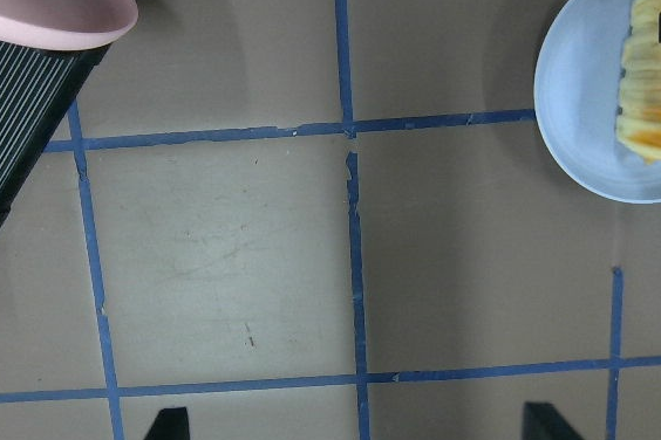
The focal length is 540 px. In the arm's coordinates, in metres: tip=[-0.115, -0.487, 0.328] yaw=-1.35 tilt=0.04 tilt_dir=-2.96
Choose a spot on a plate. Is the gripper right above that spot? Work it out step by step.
Plate: pixel (578, 71)
Spot straight below the gripper: (325, 230)
Error right in the image: about 0.219 m
Error up in the image: about 0.134 m
Image right, in the arm's axes = (cos(yaw), sin(yaw)) = (cos(-1.35), sin(-1.35)) = (0.219, -0.976)
Image up, in the arm's axes = (-sin(yaw), cos(yaw)) = (0.976, 0.219)
Move = error right * image right + error up * image up = 0.219 * (0.219, -0.976) + 0.134 * (0.976, 0.219) = (0.179, -0.184) m
Target = tip + move = (-0.115, -0.487) + (0.179, -0.184) = (0.064, -0.671) m
Distance to move = sqrt(0.179^2 + (-0.184)^2) = 0.257 m
Lined up (within 0.02 m)? 0.257 >= 0.02, so no
